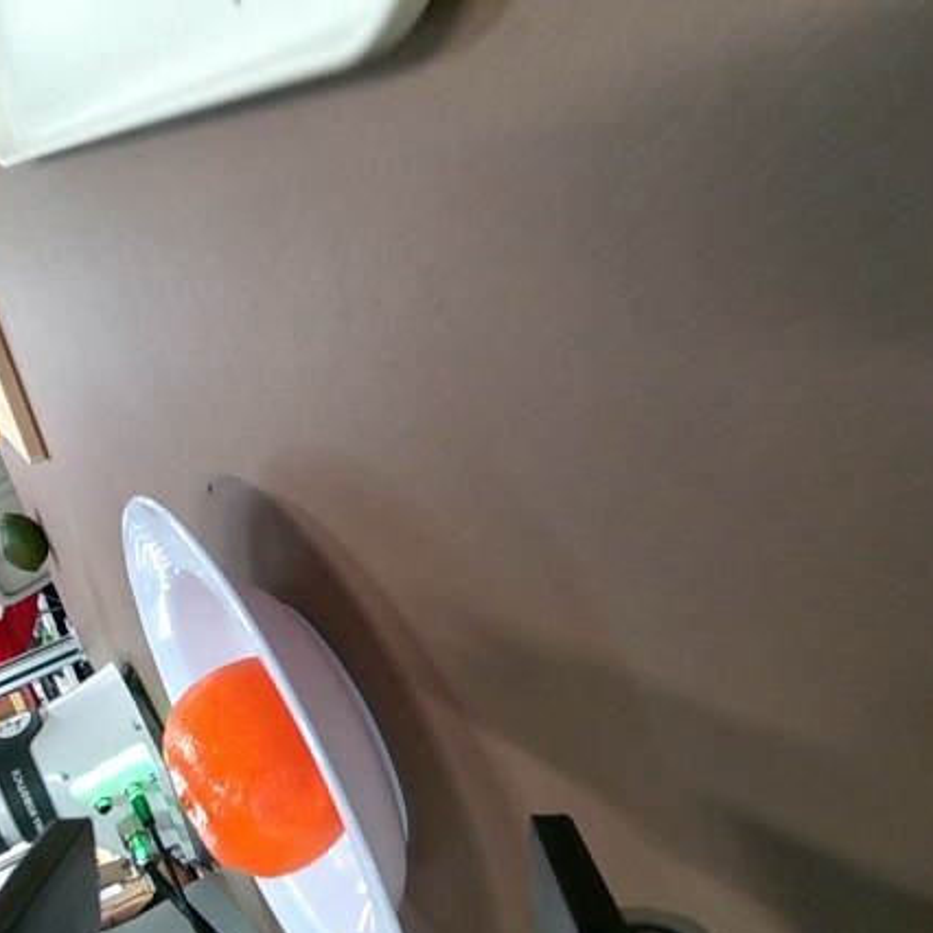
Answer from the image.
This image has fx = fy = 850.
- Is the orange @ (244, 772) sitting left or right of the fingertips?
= left
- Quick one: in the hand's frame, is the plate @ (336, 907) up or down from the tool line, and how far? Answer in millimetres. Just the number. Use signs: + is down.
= 105
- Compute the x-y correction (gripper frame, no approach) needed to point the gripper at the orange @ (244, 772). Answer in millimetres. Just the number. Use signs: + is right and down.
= [-28, 30]
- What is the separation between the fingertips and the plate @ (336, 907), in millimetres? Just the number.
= 184
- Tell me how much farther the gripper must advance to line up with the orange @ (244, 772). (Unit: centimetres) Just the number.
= 10.4
